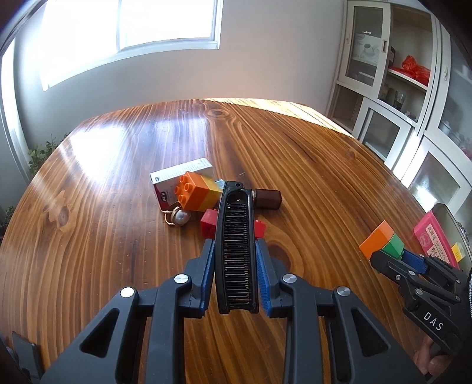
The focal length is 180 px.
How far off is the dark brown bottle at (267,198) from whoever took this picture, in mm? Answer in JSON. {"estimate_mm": 228}
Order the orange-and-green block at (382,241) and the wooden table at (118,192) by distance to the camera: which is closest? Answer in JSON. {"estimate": "orange-and-green block"}
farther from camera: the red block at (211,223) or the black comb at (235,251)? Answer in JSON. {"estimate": "red block"}
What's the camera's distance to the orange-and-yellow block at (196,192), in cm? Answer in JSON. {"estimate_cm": 18.8}
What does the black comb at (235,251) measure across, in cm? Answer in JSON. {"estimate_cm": 2.6}
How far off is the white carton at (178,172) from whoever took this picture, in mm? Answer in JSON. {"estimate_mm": 206}
